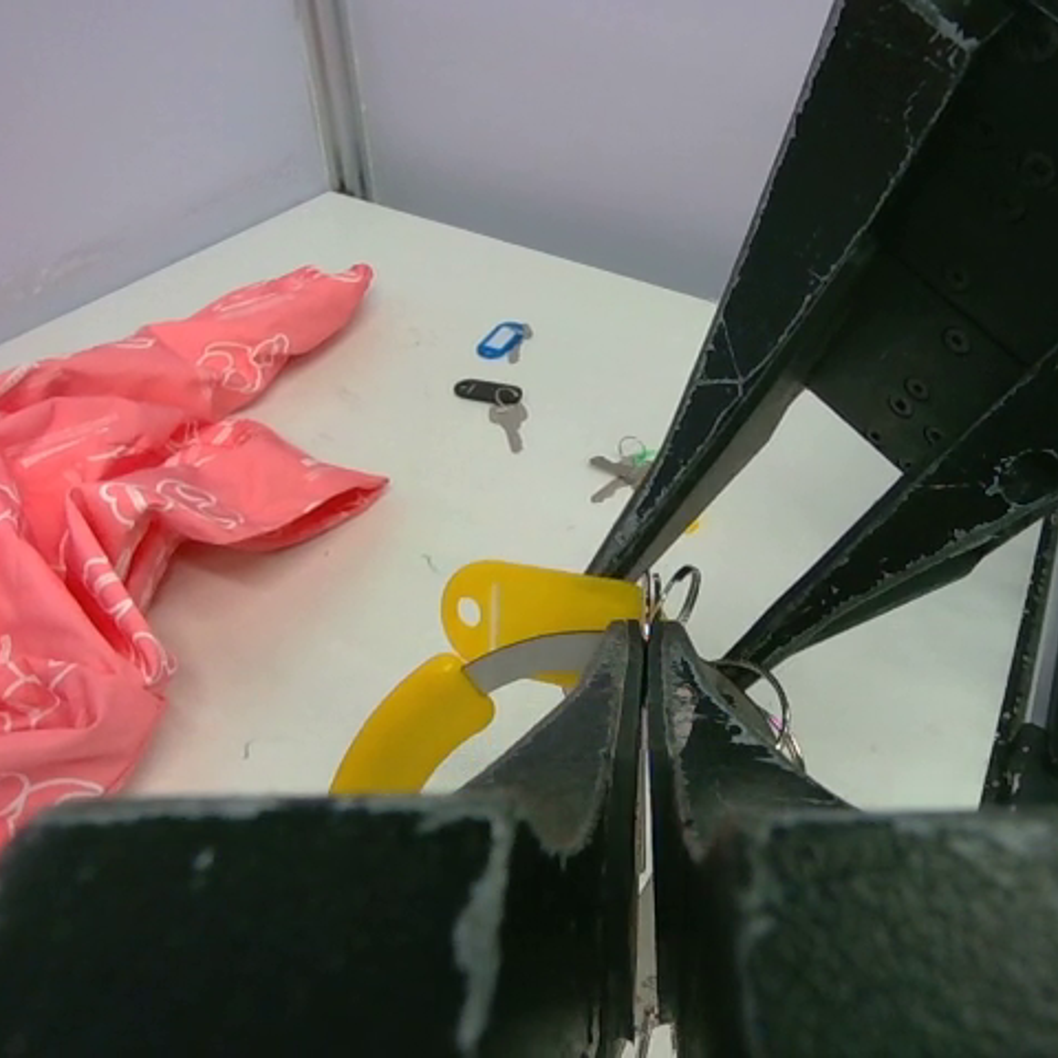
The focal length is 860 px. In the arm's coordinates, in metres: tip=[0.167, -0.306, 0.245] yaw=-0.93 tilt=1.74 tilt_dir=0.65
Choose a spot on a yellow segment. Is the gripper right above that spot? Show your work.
Yellow segment: at (433, 710)
Spot straight below the gripper: below the picture
Offset right in the picture ≈ -0.040 m
Offset up in the picture ≈ 0.003 m
Picture right, in the arm's axes = (cos(yaw), sin(yaw)) = (cos(-0.93), sin(-0.93)) = (0.598, -0.802)
Picture up, in the arm's axes = (-sin(yaw), cos(yaw)) = (0.802, 0.598)
Move = offset right × picture right + offset up × picture up = -0.040 × (0.598, -0.802) + 0.003 × (0.802, 0.598) = (-0.022, 0.034) m
Goal = tip + move = (0.167, -0.306) + (-0.022, 0.034) = (0.145, -0.272) m
Length of the move = √((-0.022)² + 0.034²) = 0.040 m
Lined up (within 0.02 m)? 0.040 ≥ 0.02, so no
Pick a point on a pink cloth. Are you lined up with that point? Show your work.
Pink cloth: at (89, 461)
Spot straight below the gripper: below the picture
Offset right in the picture ≈ -0.279 m
Offset up in the picture ≈ 0.253 m
Picture right, in the arm's axes = (cos(yaw), sin(yaw)) = (cos(-0.93), sin(-0.93)) = (0.598, -0.802)
Picture up, in the arm's axes = (-sin(yaw), cos(yaw)) = (0.802, 0.598)
Move = offset right × picture right + offset up × picture up = -0.279 × (0.598, -0.802) + 0.253 × (0.802, 0.598) = (0.036, 0.375) m
Goal = tip + move = (0.167, -0.306) + (0.036, 0.375) = (0.203, 0.069) m
Length of the move = √(0.036² + 0.375²) = 0.377 m
Lined up (within 0.02 m)? 0.377 ≥ 0.02, so no
